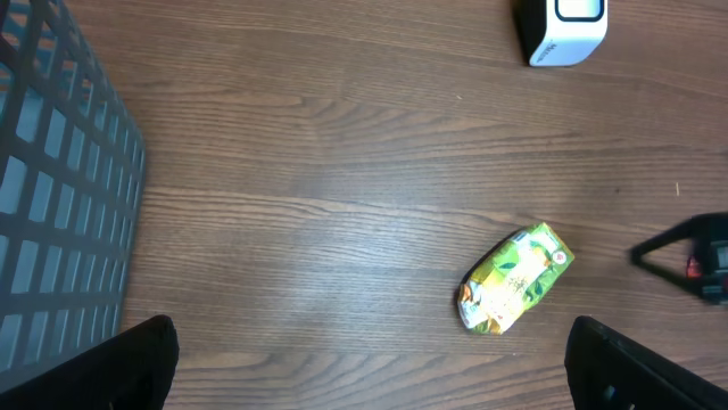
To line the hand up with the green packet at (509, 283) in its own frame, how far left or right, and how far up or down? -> 0.151 meters right and 0.171 meters down
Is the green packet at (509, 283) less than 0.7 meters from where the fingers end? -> Yes
